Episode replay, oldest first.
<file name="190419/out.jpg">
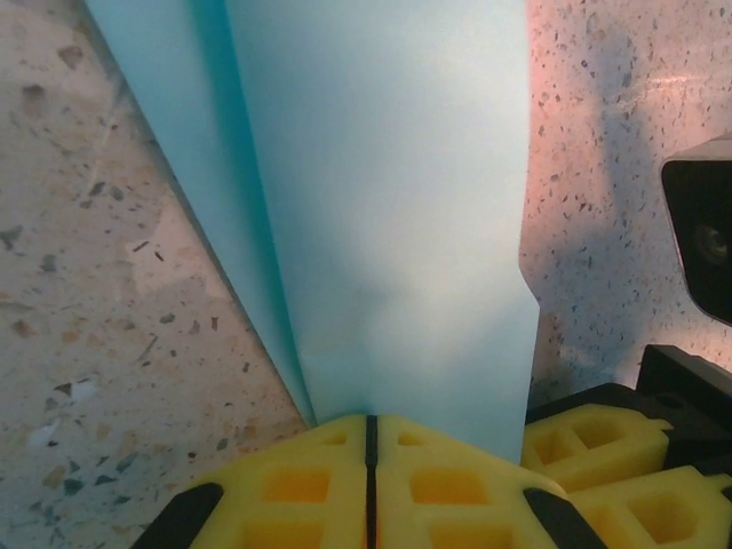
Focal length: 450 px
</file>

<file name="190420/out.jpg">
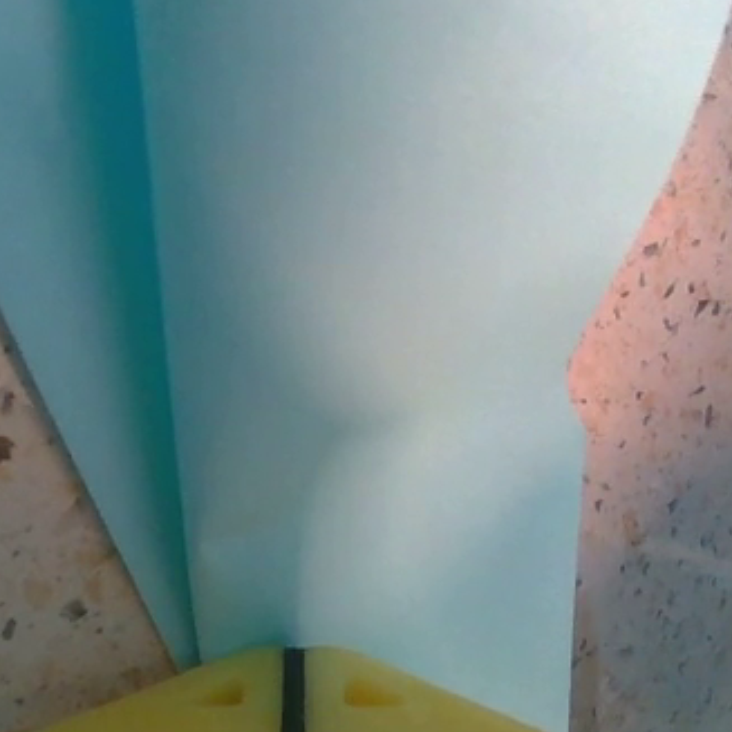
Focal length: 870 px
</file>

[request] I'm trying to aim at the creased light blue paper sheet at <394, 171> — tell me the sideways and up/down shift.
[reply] Jog 1.0 centimeters right and 5.1 centimeters up.
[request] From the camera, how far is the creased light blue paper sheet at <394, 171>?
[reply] Roughly 8.9 centimeters from the viewpoint.
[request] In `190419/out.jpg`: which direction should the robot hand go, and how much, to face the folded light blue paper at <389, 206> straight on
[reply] That's 0.3 centimeters right and 4.5 centimeters up.
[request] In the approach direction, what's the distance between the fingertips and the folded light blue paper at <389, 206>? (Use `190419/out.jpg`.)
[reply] Around 1.6 centimeters forward.
